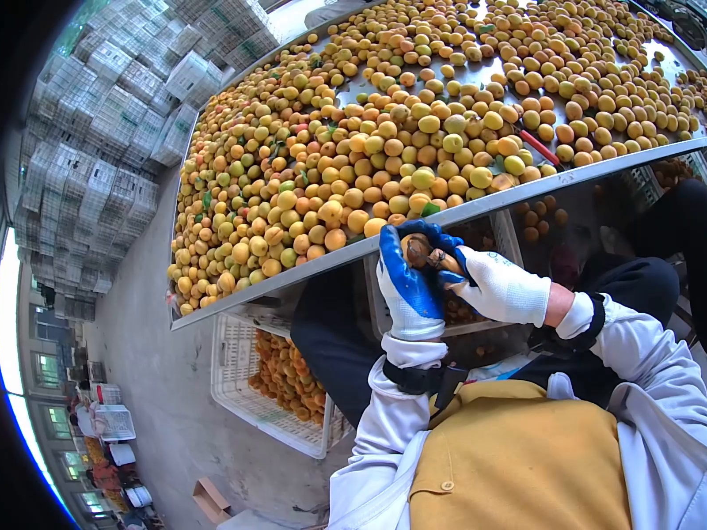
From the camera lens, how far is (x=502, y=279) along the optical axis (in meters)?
0.257

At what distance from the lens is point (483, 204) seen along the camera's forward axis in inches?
15.49

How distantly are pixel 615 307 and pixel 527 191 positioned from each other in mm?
242

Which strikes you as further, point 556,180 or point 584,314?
point 556,180

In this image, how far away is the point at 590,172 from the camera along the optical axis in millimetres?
311

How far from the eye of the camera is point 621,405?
17.9 cm

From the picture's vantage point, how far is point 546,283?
246 mm

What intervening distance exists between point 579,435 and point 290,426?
829mm

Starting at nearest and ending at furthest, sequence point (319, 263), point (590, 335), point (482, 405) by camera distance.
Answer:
point (590, 335) → point (482, 405) → point (319, 263)

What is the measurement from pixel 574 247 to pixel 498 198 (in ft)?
1.646

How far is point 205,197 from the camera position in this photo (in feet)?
2.395

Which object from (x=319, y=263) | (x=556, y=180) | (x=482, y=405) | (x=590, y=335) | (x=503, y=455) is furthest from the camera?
(x=319, y=263)

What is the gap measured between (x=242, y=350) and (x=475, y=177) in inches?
39.46

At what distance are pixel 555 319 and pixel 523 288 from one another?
0.052 meters

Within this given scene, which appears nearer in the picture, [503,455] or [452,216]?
[503,455]

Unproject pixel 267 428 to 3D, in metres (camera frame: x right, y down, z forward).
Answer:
(-0.299, 0.512, 0.723)

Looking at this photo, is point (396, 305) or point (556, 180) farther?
point (556, 180)

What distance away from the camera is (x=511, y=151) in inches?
15.38

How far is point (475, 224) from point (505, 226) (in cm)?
29.4

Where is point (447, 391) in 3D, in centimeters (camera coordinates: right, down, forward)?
(11.5, 16.4, 30.6)

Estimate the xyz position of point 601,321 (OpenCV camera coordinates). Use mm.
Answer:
(269, 65, 201)

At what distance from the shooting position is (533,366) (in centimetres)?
39.8

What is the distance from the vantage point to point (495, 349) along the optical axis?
0.700 metres
